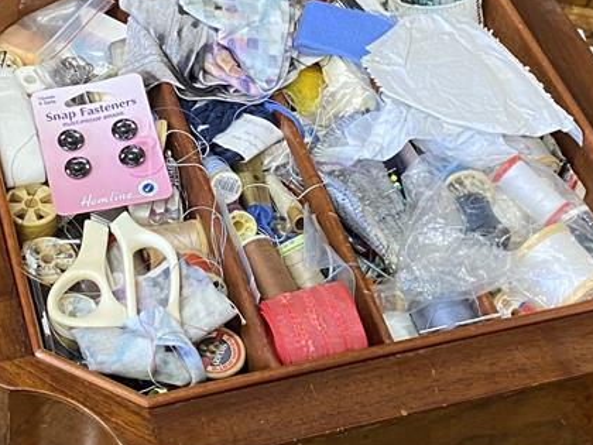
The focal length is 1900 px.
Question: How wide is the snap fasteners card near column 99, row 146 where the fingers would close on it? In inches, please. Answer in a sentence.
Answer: The span of the snap fasteners card near column 99, row 146 from edge to edge is 2.7 inches.

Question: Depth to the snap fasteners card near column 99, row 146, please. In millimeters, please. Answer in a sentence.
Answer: Measured from the camera, the snap fasteners card near column 99, row 146 is 1077 millimeters away.

